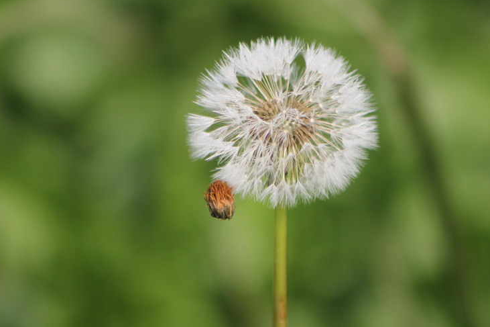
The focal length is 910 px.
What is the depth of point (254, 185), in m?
0.205
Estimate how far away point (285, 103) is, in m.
0.233
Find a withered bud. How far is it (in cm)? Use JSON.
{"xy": [220, 200], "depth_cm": 19.9}
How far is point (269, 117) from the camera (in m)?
0.231
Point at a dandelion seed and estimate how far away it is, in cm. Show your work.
Position in the image: (283, 121)
Opposite edges: (189, 115), (377, 137)
Size in the image = sqrt((377 - 189)^2 + (137 - 115)^2) = 189 px
Real size: about 4.7 cm
Depth = focal length * real size / size in the image = 910 * 4.7 / 189 = 22.6 cm
